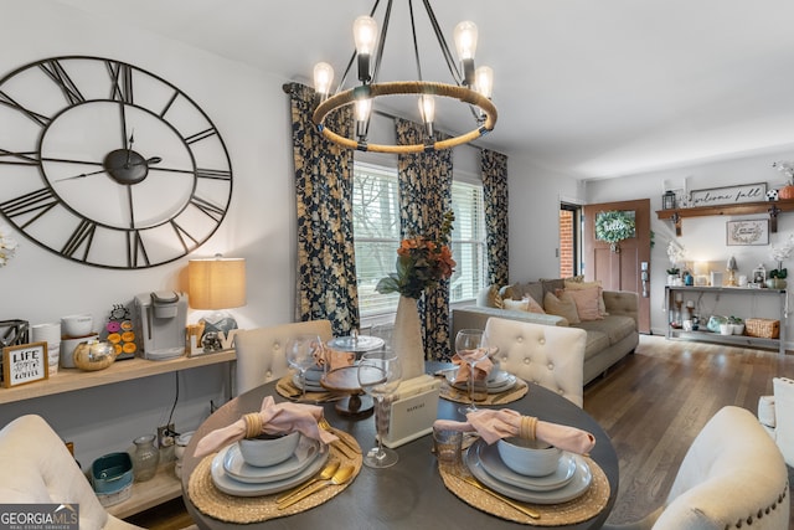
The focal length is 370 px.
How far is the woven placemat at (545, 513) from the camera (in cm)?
77.0
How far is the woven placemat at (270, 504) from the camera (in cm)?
78.7
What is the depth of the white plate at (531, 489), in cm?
80.4
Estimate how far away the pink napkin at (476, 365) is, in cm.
134.7
